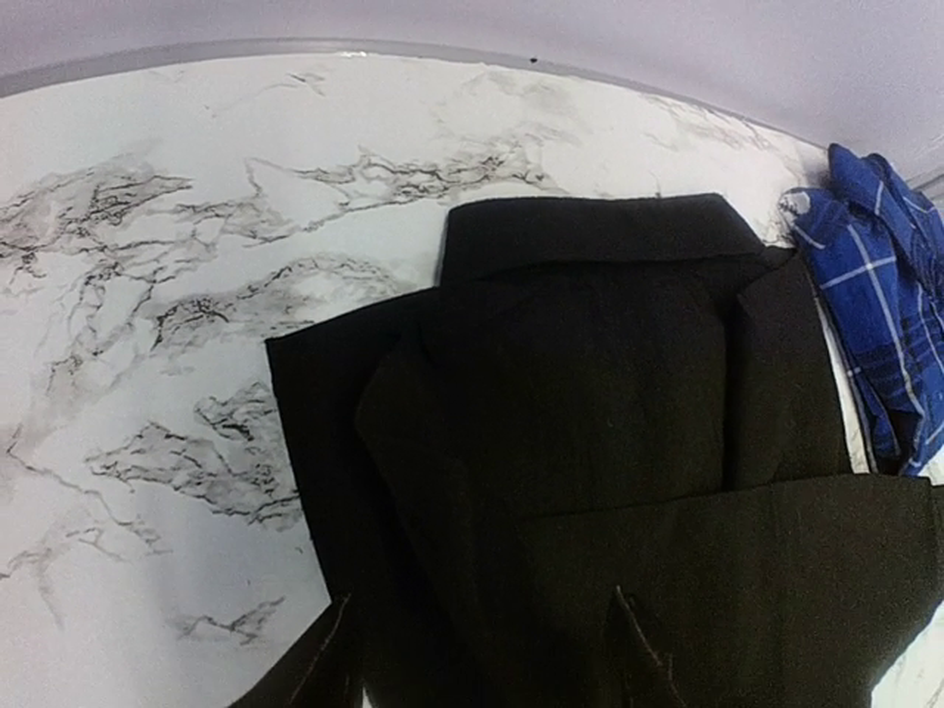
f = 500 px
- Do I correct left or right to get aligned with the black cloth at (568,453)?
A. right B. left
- A.
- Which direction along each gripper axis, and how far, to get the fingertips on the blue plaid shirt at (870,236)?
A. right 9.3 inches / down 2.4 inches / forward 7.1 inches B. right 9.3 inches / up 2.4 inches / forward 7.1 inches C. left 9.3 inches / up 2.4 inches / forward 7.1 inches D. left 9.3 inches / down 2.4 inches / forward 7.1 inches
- B.
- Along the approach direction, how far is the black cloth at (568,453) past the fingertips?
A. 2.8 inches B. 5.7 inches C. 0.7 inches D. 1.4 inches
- A.
